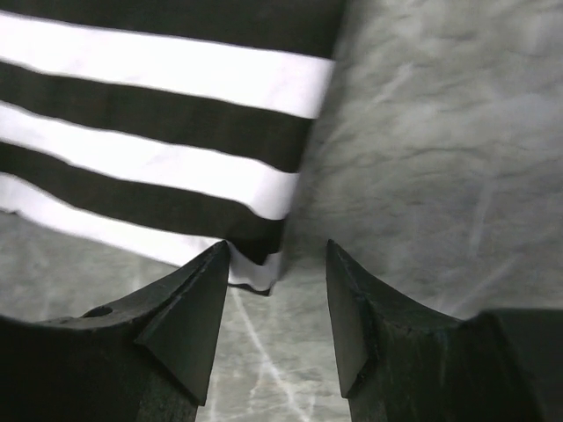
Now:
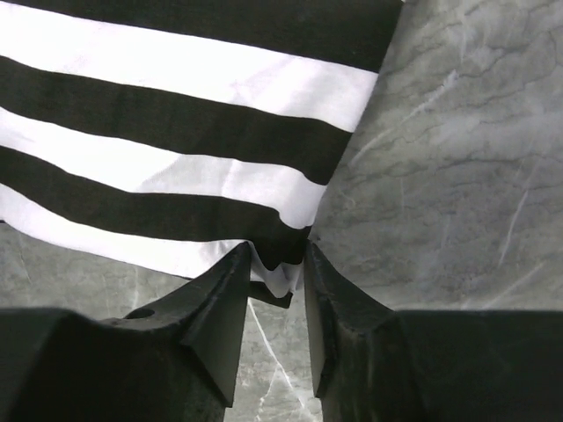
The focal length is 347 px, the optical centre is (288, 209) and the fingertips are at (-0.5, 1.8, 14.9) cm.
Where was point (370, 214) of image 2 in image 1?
[340, 206]
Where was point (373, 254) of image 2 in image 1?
[346, 246]
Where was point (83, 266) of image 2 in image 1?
[92, 256]
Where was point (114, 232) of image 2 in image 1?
[107, 217]
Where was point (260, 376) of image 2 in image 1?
[250, 367]
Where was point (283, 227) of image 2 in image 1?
[258, 219]
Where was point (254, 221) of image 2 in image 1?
[229, 212]
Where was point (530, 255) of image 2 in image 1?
[503, 247]
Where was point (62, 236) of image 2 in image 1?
[68, 226]
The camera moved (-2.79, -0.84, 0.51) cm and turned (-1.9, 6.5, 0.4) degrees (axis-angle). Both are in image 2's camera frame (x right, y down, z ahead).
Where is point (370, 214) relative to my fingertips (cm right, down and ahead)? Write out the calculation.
Same point in image 1: (340, 206)
Lens distortion: small
Without the rotation = (340, 206) rotated by (1.9, -6.5, -0.4) degrees = (300, 194)
Shift in x = 300 - 370 = -70 px
Pixels from centre = 300 - 288 = 12 px
Depth = (focal length * move right - pixels from centre * move ahead) / shift = (347 * (-2.79) - 12 * 0.51) / (-70) = (-968.13 - 6.12) / (-70) = -974.25 / (-70) = 13.9 cm
Right of the camera = (x - centre x) * depth / focal length = (370 - 288) * 13.9 / 347 = 3.3 cm
Down from the camera = (y - centre y) * depth / focal length = (214 - 209) * 13.9 / 347 = 0.2 cm
Offset = (right, down, depth) - fingertips = (3.3, 0.2, 13.9) - (-0.5, 1.8, 14.9) = (3.8, -1.6, -1.0) cm
If I closed now, would that point be between the fingertips? maybe
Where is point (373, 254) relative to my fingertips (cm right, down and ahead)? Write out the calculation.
Same point in image 1: (346, 246)
Lens distortion: small
Without the rotation = (346, 246) rotated by (1.9, -6.5, -0.4) degrees = (306, 234)
Shift in x = 306 - 373 = -67 px
Pixels from centre = 306 - 288 = 18 px
Depth = (focal length * move right - pixels from centre * move ahead) / shift = (347 * (-2.79) - 18 * 0.51) / (-67) = (-968.13 - 9.18) / (-67) = -977.31 / (-67) = 14.6 cm
Right of the camera = (x - centre x) * depth / focal length = (373 - 288) * 14.6 / 347 = 3.6 cm
Down from the camera = (y - centre y) * depth / focal length = (254 - 209) * 14.6 / 347 = 1.9 cm
Offset = (right, down, depth) - fingertips = (3.6, 1.9, 14.6) - (-0.5, 1.8, 14.9) = (4.1, 0.1, -0.3) cm
If I closed now, would that point be between the fingertips? maybe
